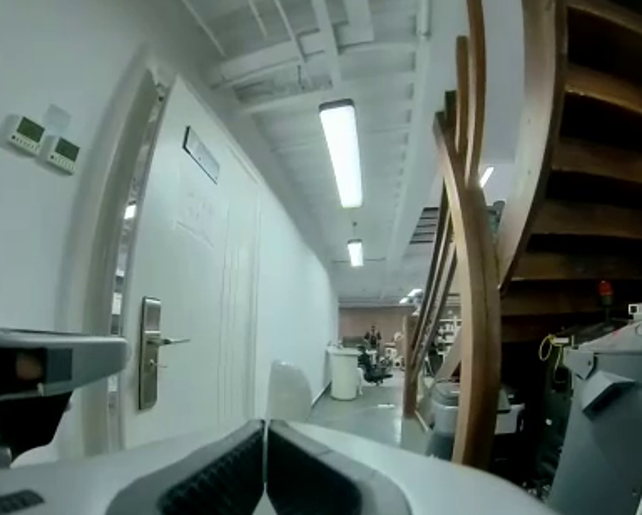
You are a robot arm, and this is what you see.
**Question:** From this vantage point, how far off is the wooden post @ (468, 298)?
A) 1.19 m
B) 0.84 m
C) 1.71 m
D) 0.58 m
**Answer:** A)

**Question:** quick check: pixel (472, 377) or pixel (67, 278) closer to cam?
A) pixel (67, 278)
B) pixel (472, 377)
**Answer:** A)

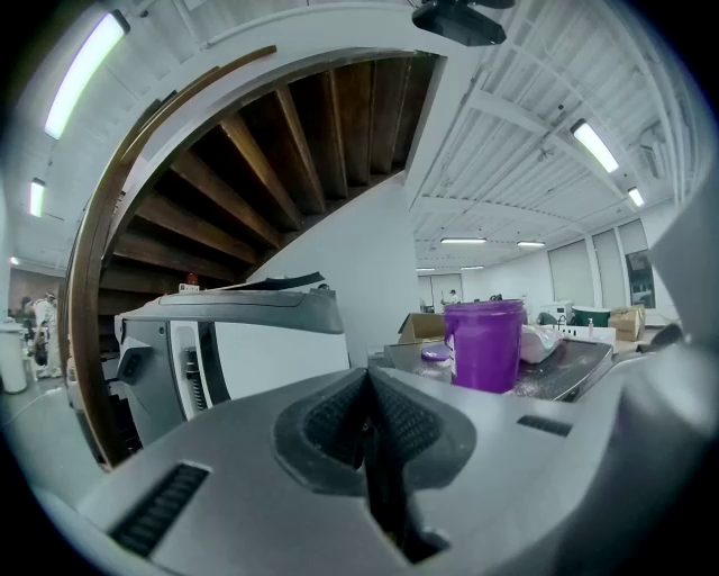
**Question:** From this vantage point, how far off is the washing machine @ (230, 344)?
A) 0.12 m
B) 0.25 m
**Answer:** B)

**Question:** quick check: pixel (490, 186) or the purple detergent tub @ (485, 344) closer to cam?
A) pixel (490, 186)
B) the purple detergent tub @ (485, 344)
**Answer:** B)

